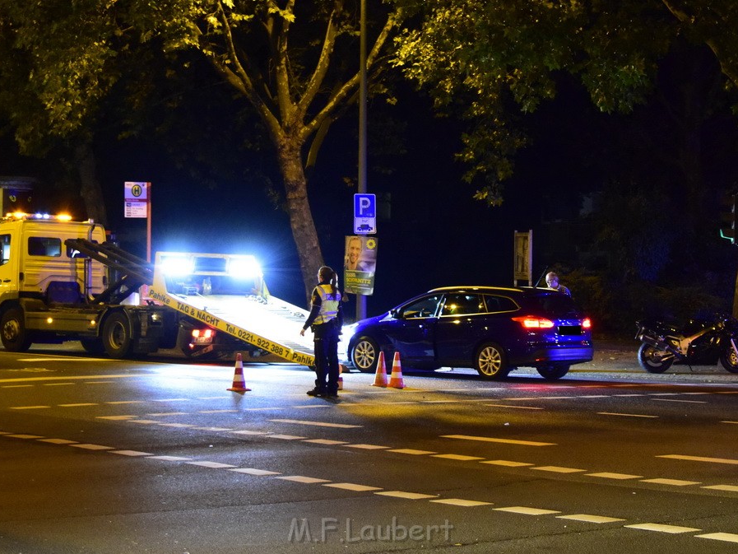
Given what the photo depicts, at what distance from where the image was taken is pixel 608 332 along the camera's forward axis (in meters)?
30.7

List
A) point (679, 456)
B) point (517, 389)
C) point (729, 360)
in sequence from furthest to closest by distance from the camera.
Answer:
point (729, 360)
point (517, 389)
point (679, 456)

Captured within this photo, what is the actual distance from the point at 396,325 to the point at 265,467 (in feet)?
35.6

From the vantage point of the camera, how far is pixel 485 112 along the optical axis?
1104 inches

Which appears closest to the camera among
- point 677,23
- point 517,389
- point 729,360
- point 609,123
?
point 517,389

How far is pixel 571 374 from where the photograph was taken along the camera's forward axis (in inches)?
896

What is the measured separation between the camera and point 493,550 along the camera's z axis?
763 centimetres

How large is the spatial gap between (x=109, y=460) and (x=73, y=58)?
15.9 meters

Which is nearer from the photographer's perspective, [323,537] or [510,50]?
[323,537]

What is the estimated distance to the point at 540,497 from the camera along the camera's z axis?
31.0 feet

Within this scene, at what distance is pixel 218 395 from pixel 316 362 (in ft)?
4.62

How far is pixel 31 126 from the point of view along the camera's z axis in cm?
2963

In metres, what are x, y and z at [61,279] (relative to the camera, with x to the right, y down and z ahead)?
(-6.62, 0.05, 27.90)

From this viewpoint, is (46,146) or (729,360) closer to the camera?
(729,360)

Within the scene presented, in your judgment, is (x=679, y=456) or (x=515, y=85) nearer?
(x=679, y=456)

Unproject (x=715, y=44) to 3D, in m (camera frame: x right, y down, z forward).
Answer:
(6.77, -4.55, 25.34)

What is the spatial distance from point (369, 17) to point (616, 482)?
21172mm

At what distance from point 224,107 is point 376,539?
29.4 metres

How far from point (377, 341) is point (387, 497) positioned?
12.5 metres

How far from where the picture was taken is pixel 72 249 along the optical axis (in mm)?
27756

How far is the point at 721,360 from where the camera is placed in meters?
22.7

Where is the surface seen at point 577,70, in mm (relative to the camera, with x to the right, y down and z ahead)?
(4155, -4106, 25762)

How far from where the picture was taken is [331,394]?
17579mm
